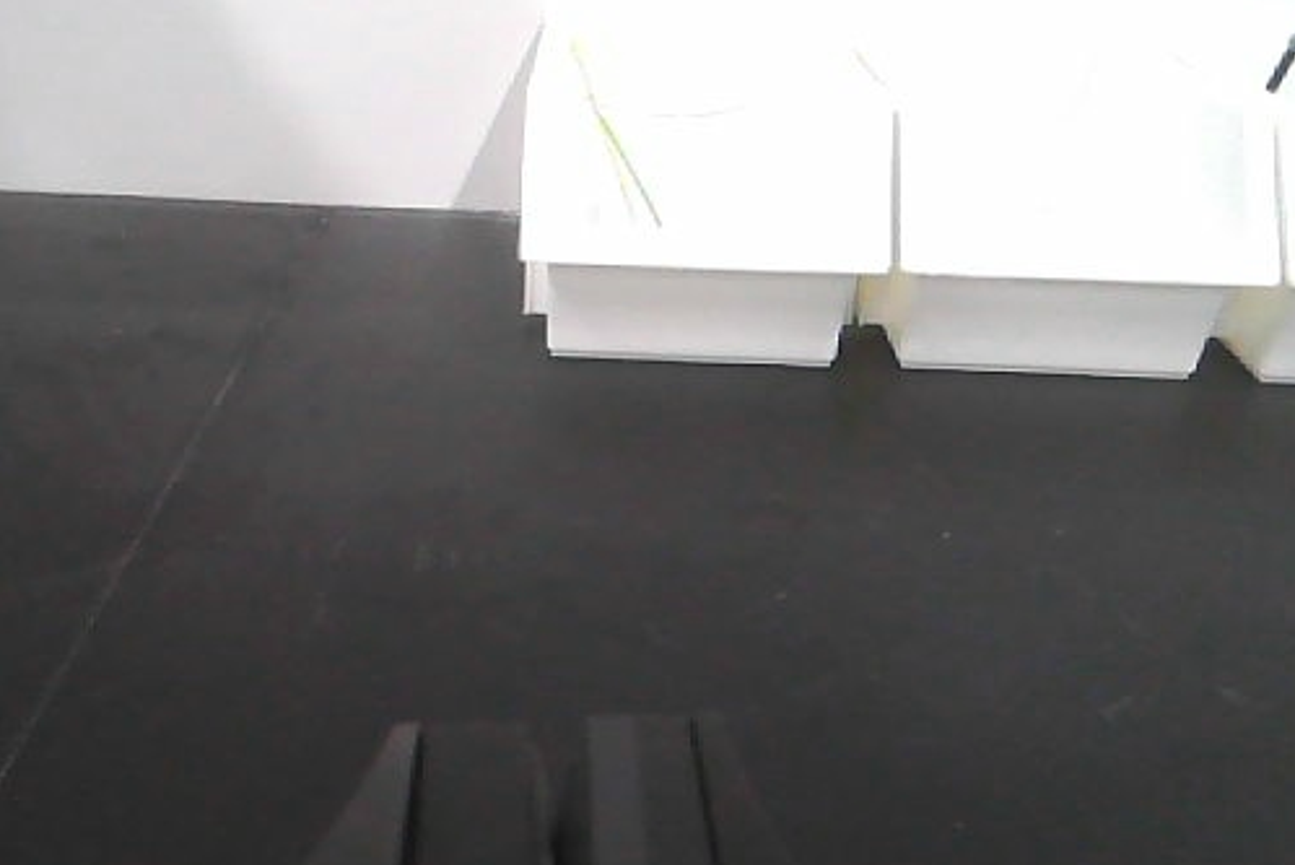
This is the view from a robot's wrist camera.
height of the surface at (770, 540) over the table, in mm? 0
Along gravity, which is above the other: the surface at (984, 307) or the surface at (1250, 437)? surface at (984, 307)
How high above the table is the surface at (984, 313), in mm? 33
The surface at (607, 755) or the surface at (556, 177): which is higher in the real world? surface at (607, 755)
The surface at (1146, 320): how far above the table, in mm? 34
